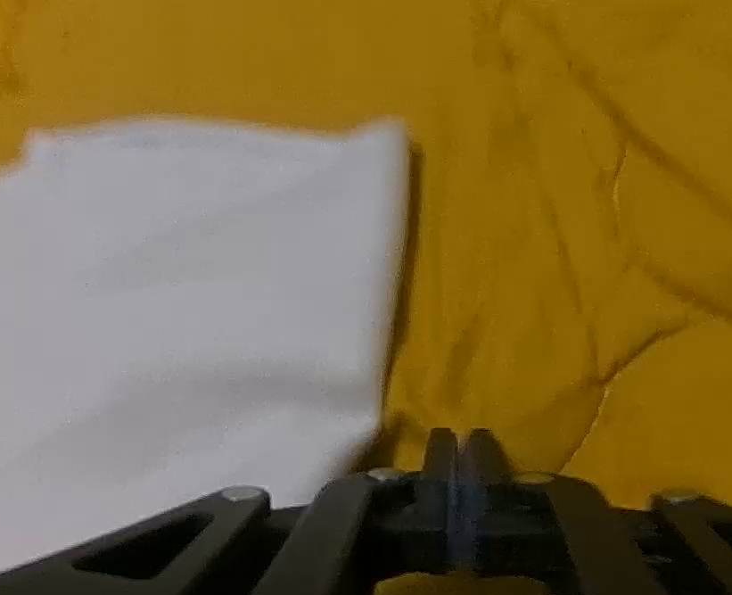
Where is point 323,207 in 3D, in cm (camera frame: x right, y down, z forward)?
(-1.5, -3.0, 22.0)

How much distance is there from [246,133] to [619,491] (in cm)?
19.6

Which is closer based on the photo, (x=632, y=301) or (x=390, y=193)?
(x=632, y=301)

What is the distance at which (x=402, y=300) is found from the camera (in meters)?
0.189

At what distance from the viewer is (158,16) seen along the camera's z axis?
1.236 feet

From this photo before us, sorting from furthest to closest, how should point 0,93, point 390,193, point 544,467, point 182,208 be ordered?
point 0,93 > point 182,208 > point 390,193 > point 544,467

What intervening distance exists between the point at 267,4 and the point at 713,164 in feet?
0.825

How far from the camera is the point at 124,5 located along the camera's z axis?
412 mm

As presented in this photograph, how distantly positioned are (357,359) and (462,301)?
0.033 metres

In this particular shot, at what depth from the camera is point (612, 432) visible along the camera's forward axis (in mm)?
146

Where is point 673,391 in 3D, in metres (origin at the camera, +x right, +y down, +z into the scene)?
(0.073, 0.023, 0.146)

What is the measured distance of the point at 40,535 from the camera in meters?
0.179

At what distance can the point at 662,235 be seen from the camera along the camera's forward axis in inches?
6.85

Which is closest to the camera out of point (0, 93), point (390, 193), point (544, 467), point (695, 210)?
point (544, 467)

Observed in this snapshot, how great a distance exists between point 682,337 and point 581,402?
32 millimetres

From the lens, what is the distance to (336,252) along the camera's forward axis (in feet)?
0.674

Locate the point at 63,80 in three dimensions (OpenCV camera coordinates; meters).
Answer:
(-0.192, -0.131, 0.368)

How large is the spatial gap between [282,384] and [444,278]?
2.16 inches

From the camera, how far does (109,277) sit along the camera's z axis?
0.776ft

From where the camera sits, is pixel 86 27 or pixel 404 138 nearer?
pixel 404 138

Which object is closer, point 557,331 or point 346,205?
point 557,331

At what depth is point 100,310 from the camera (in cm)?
22.8

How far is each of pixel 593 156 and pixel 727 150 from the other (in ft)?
0.145
